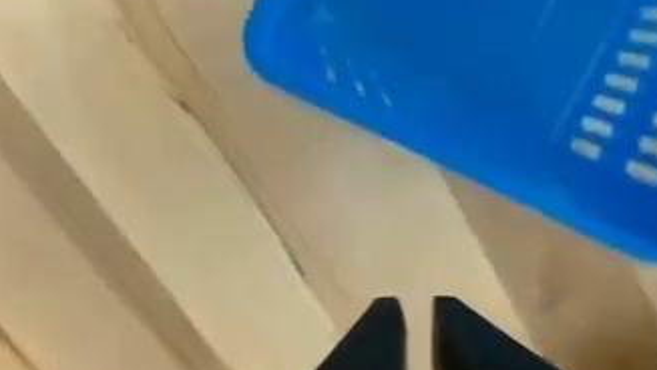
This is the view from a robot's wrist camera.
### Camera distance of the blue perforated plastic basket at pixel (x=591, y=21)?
19.3 cm

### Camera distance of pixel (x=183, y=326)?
20.3 cm

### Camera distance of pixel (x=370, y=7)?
18.4 cm

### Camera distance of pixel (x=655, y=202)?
15.7 cm

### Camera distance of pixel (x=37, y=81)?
17.8 cm

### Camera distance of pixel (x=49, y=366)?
19.9 cm

